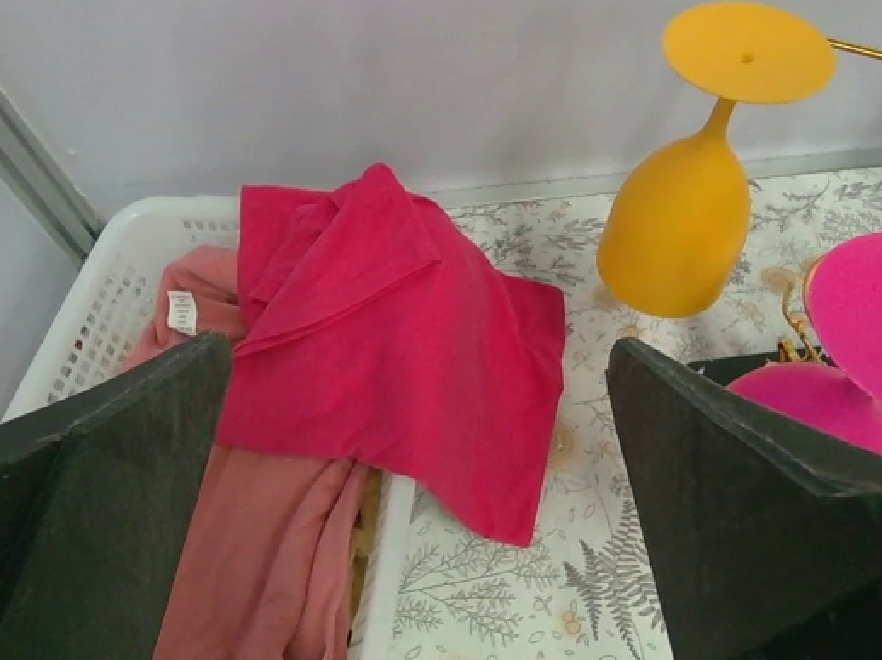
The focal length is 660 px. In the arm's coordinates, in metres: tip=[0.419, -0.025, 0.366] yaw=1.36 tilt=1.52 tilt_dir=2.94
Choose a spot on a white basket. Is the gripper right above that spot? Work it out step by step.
White basket: at (103, 317)
Where the gripper would land: (435, 617)
Gap right in the image ≈ -0.241 m
Gap up in the image ≈ 0.186 m
Image right, in the arm's axes = (cos(yaw), sin(yaw)) = (cos(1.36), sin(1.36)) = (0.209, 0.978)
Image up, in the arm's axes = (-sin(yaw), cos(yaw)) = (-0.978, 0.209)
Move = gap right × image right + gap up × image up = -0.241 × (0.209, 0.978) + 0.186 × (-0.978, 0.209) = (-0.232, -0.197) m
New position = tip + move = (0.419, -0.025) + (-0.232, -0.197) = (0.187, -0.222) m
Distance to move = √((-0.232)² + (-0.197)²) = 0.304 m
Lined up (within 0.02 m)? 0.304 ≥ 0.02, so no
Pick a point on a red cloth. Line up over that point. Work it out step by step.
Red cloth: at (394, 354)
Where the gripper would land: (435, 617)
Gap right in the image ≈ -0.023 m
Gap up in the image ≈ 0.130 m
Image right, in the arm's axes = (cos(yaw), sin(yaw)) = (cos(1.36), sin(1.36)) = (0.209, 0.978)
Image up, in the arm's axes = (-sin(yaw), cos(yaw)) = (-0.978, 0.209)
Move = gap right × image right + gap up × image up = -0.023 × (0.209, 0.978) + 0.130 × (-0.978, 0.209) = (-0.132, 0.005) m
New position = tip + move = (0.419, -0.025) + (-0.132, 0.005) = (0.287, -0.020) m
Distance to move = √((-0.132)² + 0.005²) = 0.132 m
Lined up before the move (within 0.02 m)? 0.132 ≥ 0.02, so no
